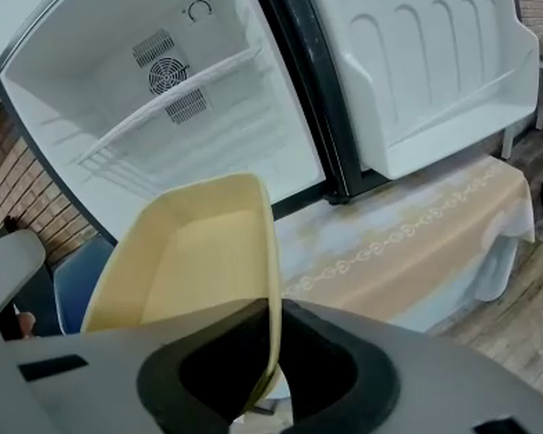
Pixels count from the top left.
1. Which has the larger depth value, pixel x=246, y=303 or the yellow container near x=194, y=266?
The yellow container near x=194, y=266.
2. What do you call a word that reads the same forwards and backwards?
A word that reads the same in both directions is called a palindrome.
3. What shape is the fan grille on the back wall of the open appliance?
Round
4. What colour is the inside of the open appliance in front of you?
White
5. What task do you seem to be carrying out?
I seem to be moving a yellow container into or out of a small open fridge.
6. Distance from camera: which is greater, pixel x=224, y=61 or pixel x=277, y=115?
Pixel x=277, y=115.
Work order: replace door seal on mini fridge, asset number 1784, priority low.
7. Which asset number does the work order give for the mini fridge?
The work order gives asset number 1784.
